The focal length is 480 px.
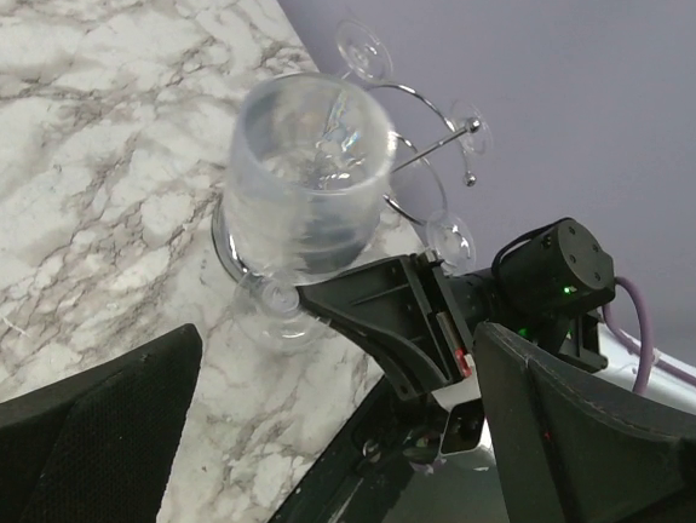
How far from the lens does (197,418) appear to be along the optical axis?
0.48 meters

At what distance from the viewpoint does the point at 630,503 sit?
0.06 metres

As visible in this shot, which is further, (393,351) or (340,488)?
(340,488)

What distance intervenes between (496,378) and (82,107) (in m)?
0.53

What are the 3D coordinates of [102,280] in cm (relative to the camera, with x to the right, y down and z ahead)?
(-23.8, 1.8, 46.3)

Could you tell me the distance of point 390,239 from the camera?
780mm

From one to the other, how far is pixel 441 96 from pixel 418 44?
0.278 feet

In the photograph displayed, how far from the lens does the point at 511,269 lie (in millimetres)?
364

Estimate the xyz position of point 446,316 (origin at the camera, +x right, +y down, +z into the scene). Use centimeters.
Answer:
(7.0, 3.9, 33.4)

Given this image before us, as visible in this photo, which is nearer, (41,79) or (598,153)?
(41,79)

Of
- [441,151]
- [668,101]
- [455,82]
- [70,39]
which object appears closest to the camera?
[70,39]

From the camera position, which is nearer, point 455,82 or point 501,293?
point 501,293

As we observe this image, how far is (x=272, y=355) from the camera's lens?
56.4 cm

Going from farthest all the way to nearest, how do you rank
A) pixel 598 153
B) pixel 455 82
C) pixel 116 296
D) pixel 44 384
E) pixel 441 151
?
pixel 441 151, pixel 455 82, pixel 598 153, pixel 116 296, pixel 44 384

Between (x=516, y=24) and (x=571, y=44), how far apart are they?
8.0 centimetres

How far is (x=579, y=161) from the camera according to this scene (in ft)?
2.22

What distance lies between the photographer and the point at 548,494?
9.0 cm

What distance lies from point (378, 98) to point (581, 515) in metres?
0.79

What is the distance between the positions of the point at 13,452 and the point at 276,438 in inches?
19.59

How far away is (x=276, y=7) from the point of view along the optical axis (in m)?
0.77

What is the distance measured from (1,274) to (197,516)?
0.28 m

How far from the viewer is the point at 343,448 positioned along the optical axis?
23.07 inches

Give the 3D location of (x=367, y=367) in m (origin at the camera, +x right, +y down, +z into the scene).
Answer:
(0.027, 0.147, 0.658)
